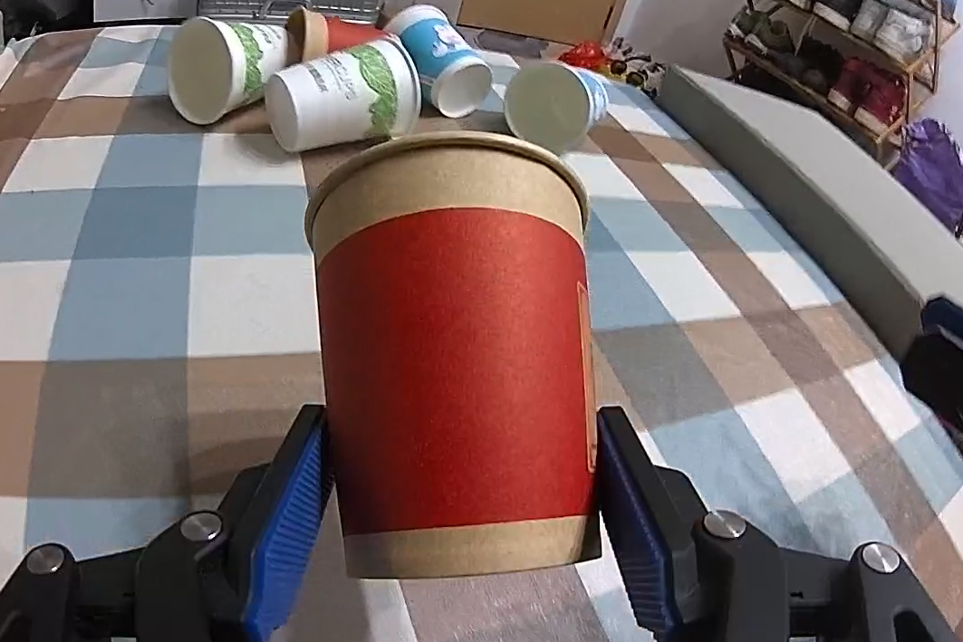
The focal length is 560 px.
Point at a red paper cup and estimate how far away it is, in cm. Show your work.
Pixel: (449, 239)
Edge pixels: (322, 362), (590, 345)
Apparent span = sqrt((590 - 322)^2 + (362 - 345)^2) = 269 px
True span ≈ 5.2 cm
Depth = focal length * true span / apparent span = 560 * 5.2 / 269 = 10.8 cm
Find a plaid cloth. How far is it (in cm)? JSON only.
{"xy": [62, 325], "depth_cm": 18.8}
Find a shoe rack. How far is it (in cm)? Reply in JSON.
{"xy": [922, 76], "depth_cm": 98.5}
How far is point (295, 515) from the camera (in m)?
0.084
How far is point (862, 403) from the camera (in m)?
0.287
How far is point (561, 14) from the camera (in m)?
2.145
